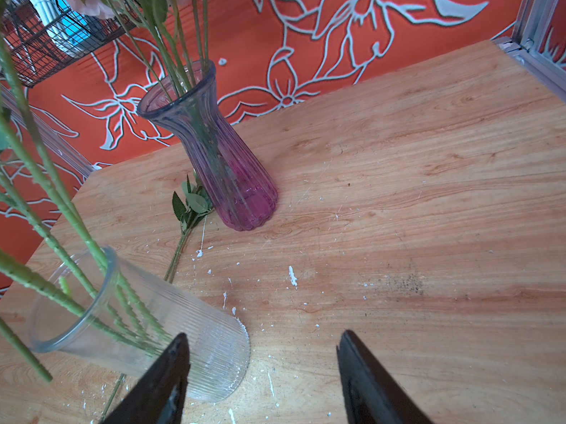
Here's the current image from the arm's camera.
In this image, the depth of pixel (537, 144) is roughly 32.5 cm.
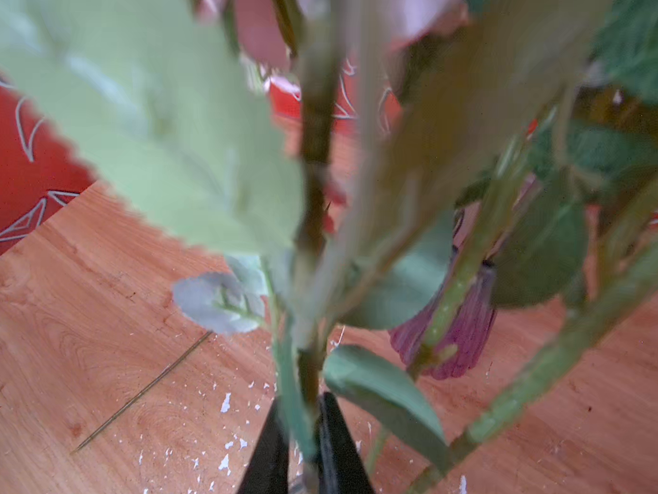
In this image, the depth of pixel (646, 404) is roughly 36.6 cm.
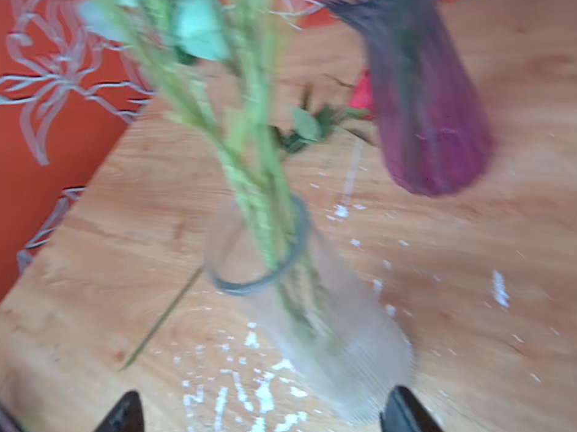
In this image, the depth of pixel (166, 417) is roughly 43.2 cm.
